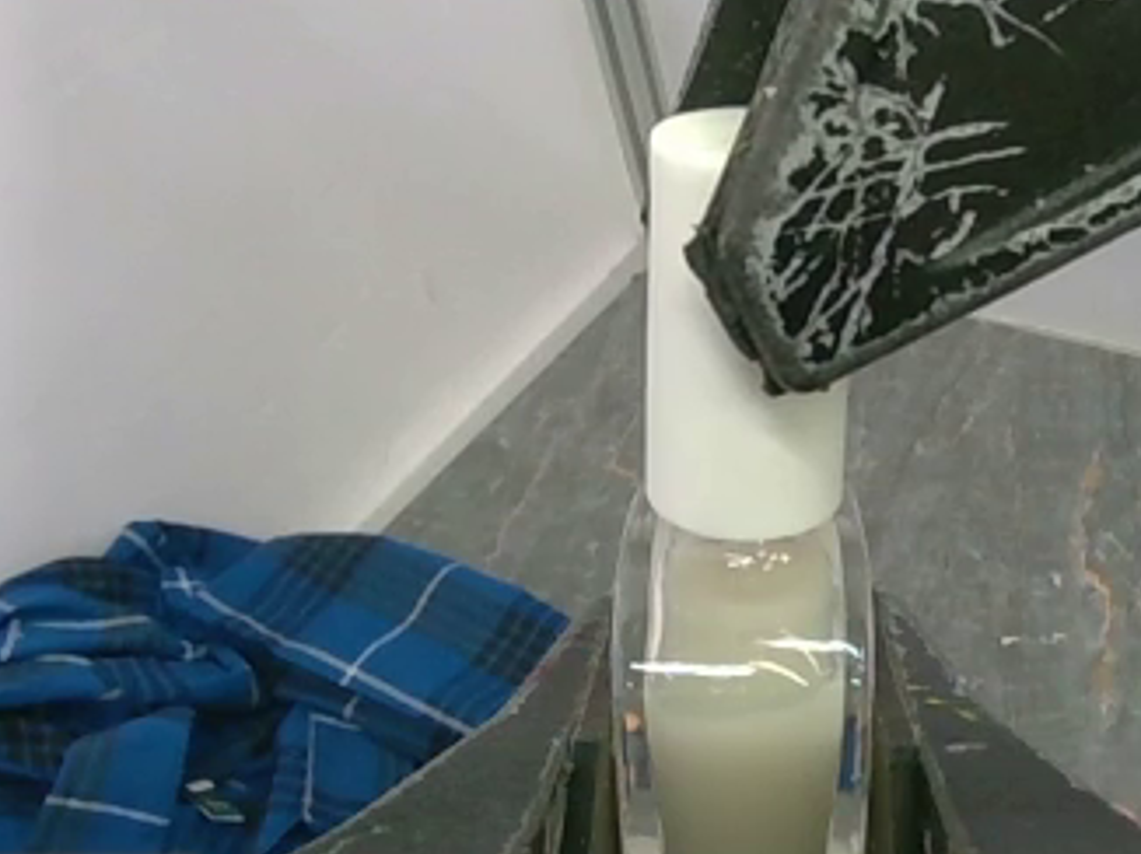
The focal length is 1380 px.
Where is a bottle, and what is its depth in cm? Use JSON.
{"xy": [743, 607], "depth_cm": 10.8}
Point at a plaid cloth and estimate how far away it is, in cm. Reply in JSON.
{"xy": [201, 694], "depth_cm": 63.1}
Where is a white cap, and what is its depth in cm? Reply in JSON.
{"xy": [743, 467], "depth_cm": 10.8}
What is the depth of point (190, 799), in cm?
61.8
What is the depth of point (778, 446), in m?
0.108
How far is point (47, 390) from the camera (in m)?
0.667
